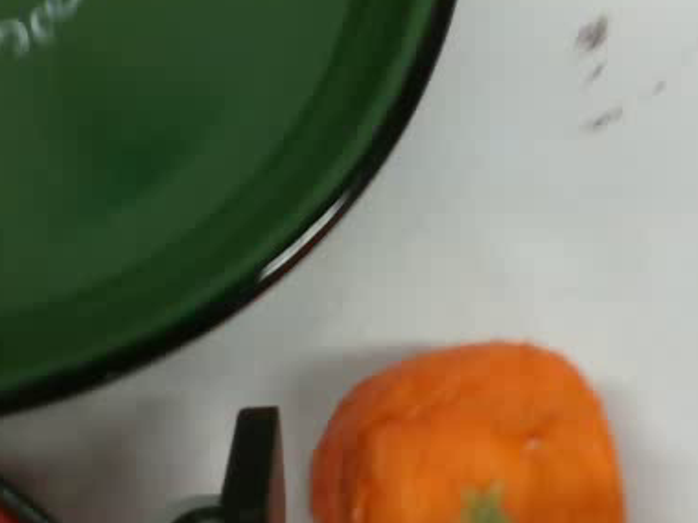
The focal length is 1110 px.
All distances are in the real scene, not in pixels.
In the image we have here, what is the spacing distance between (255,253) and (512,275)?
0.187ft

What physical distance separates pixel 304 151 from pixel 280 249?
0.02 meters

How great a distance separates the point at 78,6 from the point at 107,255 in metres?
0.05

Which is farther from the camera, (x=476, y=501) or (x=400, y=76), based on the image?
(x=400, y=76)

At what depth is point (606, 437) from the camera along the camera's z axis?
0.18 meters

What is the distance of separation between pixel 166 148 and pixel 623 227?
0.312 ft

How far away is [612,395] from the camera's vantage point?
224 mm

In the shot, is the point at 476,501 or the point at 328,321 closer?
the point at 476,501

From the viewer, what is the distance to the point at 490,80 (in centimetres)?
23.8

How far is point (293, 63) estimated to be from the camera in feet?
0.75

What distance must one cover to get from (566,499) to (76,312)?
0.10 m

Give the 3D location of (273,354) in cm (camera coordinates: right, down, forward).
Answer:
(-1.5, 1.9, 22.2)

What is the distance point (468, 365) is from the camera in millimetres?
180

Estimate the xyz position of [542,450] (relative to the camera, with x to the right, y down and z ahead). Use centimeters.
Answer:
(3.0, 3.0, 17.4)

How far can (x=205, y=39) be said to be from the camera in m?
0.23

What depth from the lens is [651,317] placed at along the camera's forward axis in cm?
22.8

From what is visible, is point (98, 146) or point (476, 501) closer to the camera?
point (476, 501)

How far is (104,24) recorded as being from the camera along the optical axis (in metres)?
0.23

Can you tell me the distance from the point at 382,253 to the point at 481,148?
0.102 feet

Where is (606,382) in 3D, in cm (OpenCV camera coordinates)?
(5.2, 2.4, 22.5)

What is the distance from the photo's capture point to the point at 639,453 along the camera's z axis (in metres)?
0.22
